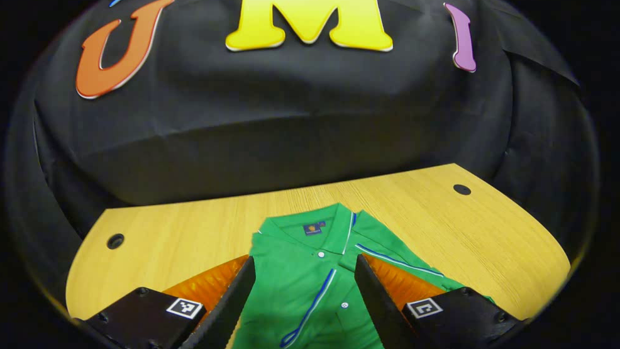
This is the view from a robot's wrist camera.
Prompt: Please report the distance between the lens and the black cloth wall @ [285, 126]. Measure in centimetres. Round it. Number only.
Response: 38

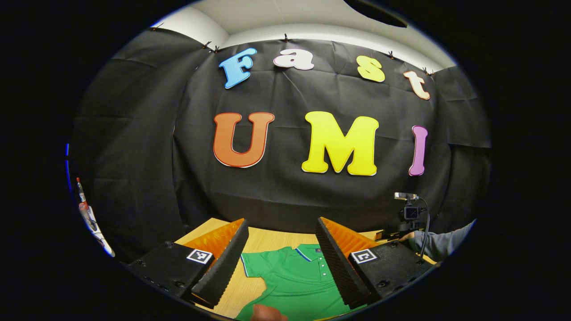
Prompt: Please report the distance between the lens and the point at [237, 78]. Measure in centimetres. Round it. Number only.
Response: 69

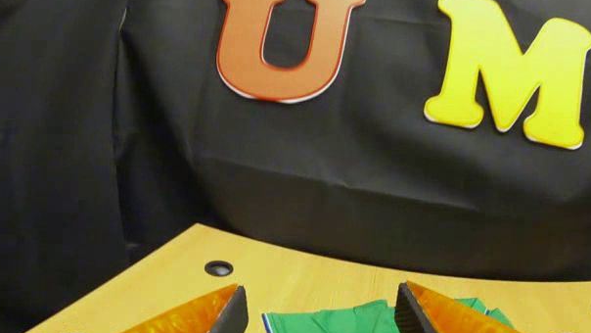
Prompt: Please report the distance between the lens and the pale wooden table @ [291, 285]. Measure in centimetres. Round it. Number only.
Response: 51

